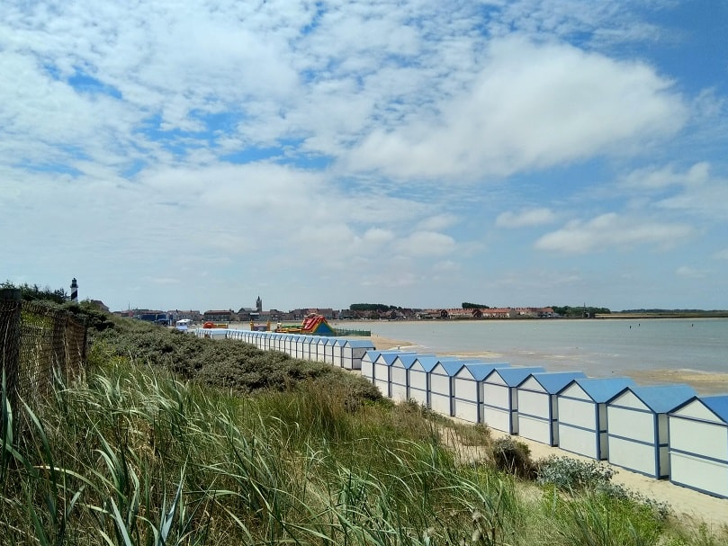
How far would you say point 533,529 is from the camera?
4249 mm

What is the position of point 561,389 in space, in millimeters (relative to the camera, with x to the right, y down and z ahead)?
(5597, 3293, 16973)

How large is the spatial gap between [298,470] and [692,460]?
37.1 feet

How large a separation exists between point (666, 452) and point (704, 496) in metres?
1.53

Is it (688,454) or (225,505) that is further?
(688,454)

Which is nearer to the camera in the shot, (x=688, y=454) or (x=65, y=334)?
(x=65, y=334)

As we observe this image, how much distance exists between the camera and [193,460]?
4148 mm

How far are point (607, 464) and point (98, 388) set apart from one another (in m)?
13.1

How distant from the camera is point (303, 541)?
3.41 metres

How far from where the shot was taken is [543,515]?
4754 millimetres

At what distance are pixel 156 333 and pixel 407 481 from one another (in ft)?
83.1

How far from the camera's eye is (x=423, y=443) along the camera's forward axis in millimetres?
5684

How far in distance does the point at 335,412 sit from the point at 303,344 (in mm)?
36325

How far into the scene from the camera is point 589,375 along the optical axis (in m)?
41.4

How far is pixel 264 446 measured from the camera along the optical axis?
456 cm

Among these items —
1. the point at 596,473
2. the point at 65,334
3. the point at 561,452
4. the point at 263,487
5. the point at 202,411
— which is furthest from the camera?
the point at 561,452

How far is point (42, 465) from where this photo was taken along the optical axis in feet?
9.83

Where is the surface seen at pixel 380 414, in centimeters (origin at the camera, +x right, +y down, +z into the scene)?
(24, 209, 894)

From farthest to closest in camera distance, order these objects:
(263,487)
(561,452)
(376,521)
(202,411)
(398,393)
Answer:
(398,393), (561,452), (202,411), (263,487), (376,521)

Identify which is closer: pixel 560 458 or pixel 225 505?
pixel 225 505

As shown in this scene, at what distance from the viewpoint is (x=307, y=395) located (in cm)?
817

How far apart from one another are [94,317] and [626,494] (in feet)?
97.3

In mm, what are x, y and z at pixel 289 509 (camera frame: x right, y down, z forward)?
(-495, 1576, 4025)
